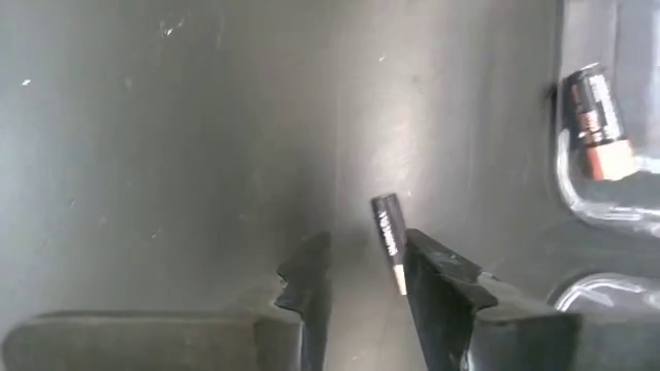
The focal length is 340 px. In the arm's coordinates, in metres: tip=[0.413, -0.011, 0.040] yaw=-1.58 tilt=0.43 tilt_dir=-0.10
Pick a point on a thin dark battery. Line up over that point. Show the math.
Thin dark battery: at (389, 242)
Spot straight below the gripper: (354, 235)
Offset right in the image ~ 0.016 m
Offset up in the image ~ -0.004 m
Image right, in the arm's axes = (cos(yaw), sin(yaw)) = (cos(-1.58), sin(-1.58)) = (-0.009, -1.000)
Image up, in the arm's axes = (-sin(yaw), cos(yaw)) = (1.000, -0.009)
Move = offset right * image right + offset up * image up = 0.016 * (-0.009, -1.000) + (-0.004) * (1.000, -0.009) = (-0.004, -0.016) m
New position = tip + move = (0.413, -0.011) + (-0.004, -0.016) = (0.409, -0.027) m
Length of the move = sqrt((-0.004)**2 + (-0.016)**2) = 0.016 m
Lined up before moving (within 0.02 m)? 0.016 < 0.02, so yes
